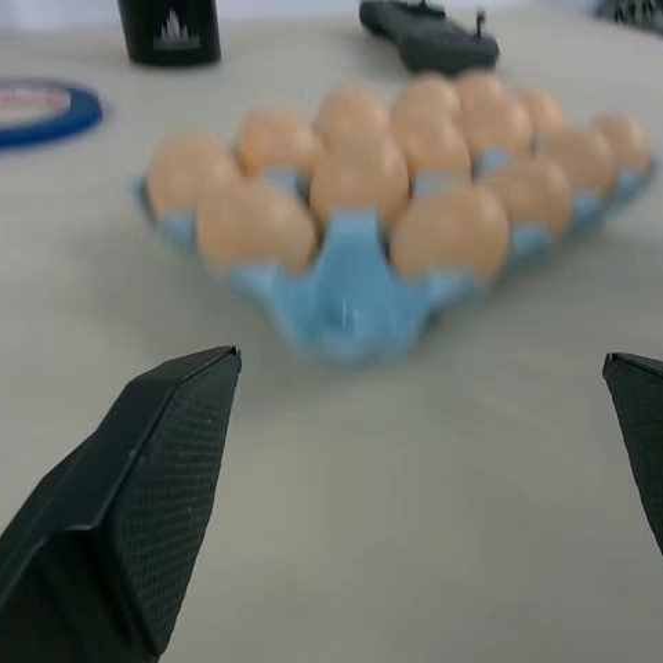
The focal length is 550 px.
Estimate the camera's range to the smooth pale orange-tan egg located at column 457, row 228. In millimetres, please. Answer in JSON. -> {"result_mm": 195}
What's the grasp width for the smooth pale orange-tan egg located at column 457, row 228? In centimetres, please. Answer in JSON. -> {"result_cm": 4}
